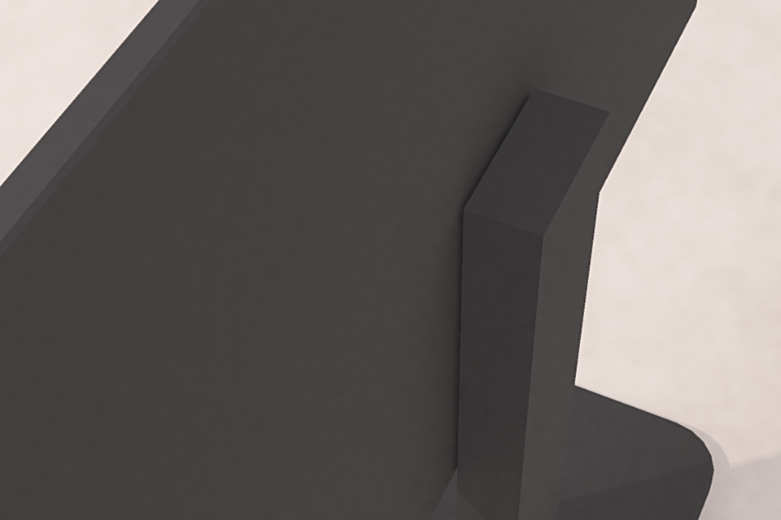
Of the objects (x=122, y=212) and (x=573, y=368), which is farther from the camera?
(x=573, y=368)

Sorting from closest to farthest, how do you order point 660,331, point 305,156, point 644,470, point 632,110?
point 305,156 < point 632,110 < point 644,470 < point 660,331

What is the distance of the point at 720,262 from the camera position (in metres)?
0.783

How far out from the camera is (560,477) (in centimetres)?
62.6

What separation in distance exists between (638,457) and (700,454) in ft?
0.096

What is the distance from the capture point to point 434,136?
394mm

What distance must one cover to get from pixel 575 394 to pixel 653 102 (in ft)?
0.705

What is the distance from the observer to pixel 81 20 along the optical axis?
0.912 m

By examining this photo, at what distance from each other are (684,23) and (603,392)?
0.181m

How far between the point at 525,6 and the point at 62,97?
0.494 meters

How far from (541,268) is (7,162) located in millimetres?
475

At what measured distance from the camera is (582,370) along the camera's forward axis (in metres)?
0.742

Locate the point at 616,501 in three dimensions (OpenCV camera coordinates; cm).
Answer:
(10.3, 11.0, 68.3)

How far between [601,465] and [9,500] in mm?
482

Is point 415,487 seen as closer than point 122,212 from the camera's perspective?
No

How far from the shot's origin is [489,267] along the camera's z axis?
454mm

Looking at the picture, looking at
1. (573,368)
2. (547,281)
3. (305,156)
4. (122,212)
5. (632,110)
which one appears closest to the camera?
(122,212)

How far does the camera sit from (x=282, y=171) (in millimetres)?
305

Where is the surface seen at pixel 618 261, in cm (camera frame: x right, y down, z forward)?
(11.9, 0.1, 78.5)

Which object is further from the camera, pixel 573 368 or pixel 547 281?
pixel 573 368

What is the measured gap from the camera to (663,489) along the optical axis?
0.687 meters

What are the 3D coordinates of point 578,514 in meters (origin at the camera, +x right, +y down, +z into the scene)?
(0.085, 0.115, 0.680)

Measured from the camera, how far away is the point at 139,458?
286 millimetres
